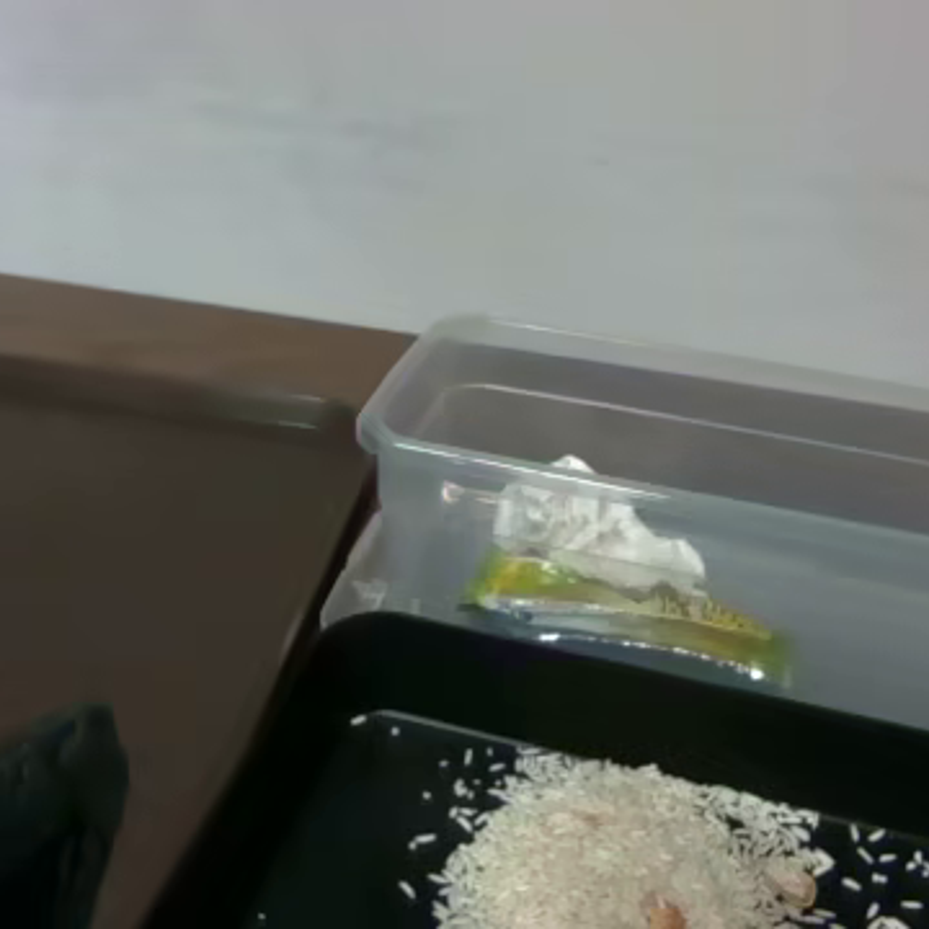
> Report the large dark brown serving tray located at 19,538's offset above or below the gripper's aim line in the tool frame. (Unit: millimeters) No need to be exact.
118 millimeters down
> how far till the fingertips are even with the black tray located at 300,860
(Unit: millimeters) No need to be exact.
111 millimeters
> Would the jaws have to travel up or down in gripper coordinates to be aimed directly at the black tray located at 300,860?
Down
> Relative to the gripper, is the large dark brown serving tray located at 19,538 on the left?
Yes
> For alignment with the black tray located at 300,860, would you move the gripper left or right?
Left
